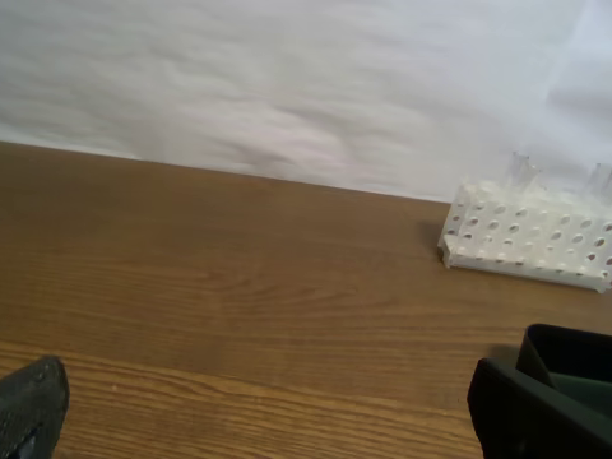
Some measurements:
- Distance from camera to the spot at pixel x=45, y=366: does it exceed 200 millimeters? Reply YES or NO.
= NO
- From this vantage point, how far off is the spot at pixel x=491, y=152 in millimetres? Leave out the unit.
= 617
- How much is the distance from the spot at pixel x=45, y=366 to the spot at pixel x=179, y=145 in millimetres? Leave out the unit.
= 574
